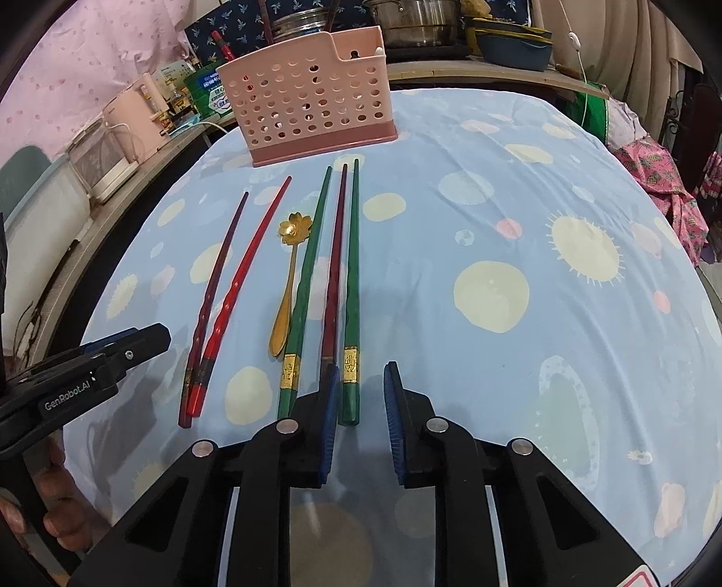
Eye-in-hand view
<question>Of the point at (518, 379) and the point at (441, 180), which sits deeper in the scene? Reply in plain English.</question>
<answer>Of the two, the point at (518, 379) and the point at (441, 180), the farther is the point at (441, 180).</answer>
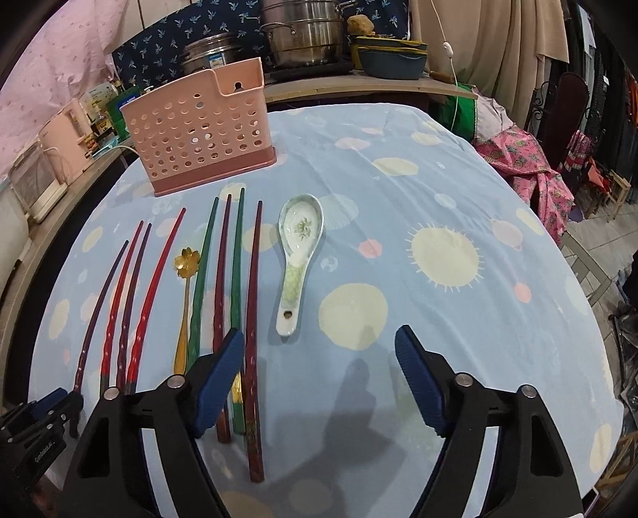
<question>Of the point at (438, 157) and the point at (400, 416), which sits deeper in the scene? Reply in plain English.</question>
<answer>Of the two, the point at (438, 157) and the point at (400, 416), the farther is the point at (438, 157).</answer>
